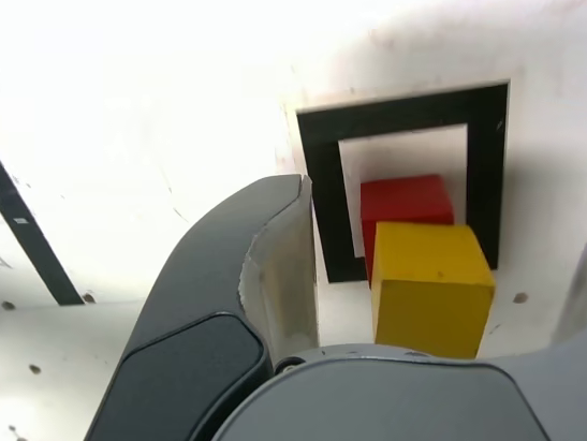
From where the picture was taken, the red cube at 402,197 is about 19.5 cm away.
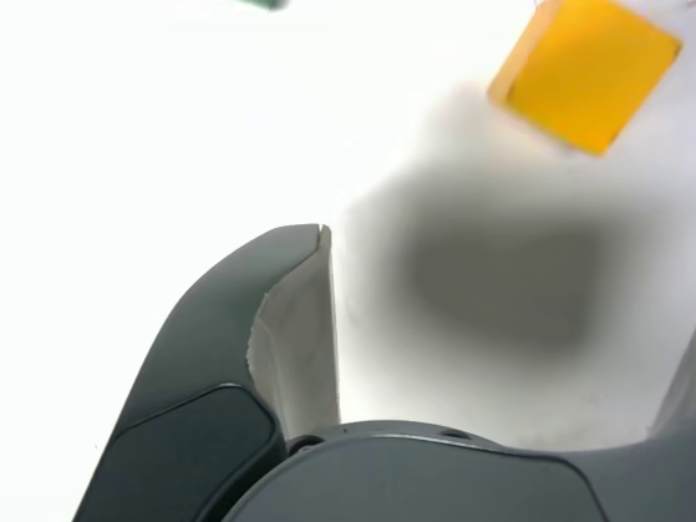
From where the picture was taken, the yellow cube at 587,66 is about 16.1 cm away.
